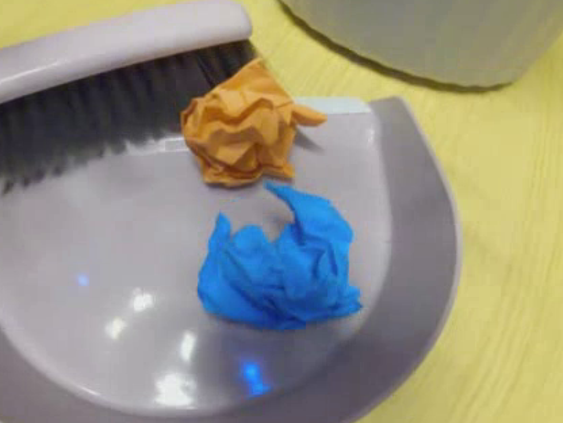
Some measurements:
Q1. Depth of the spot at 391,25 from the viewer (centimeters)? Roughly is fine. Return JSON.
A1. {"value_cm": 22}

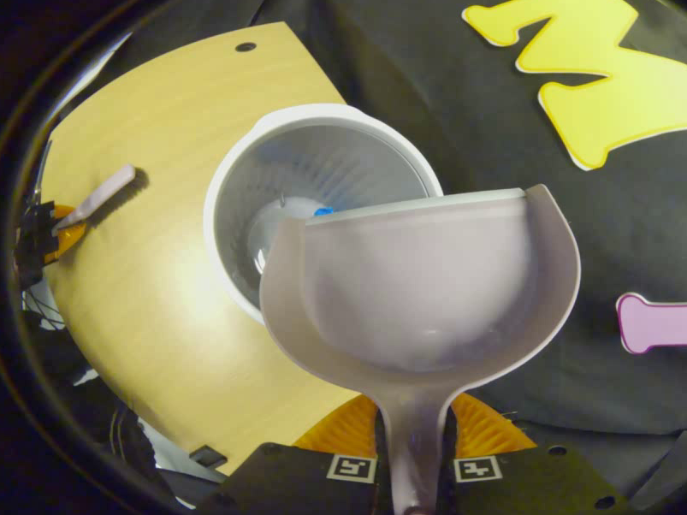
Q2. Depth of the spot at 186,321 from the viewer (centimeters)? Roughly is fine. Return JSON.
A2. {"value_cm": 37}

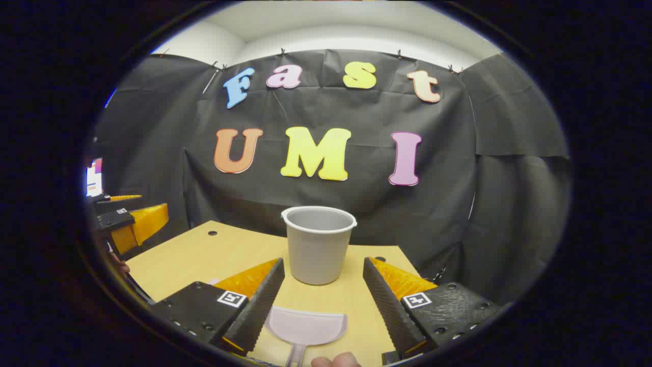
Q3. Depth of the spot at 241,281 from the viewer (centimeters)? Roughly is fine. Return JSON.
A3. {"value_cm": 10}

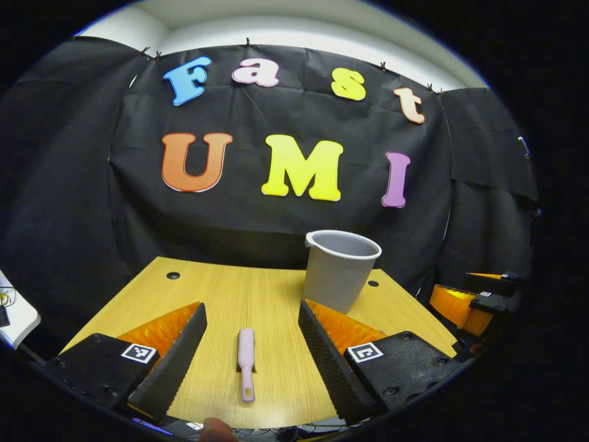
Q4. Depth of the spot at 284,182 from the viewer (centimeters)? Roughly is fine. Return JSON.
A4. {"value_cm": 82}

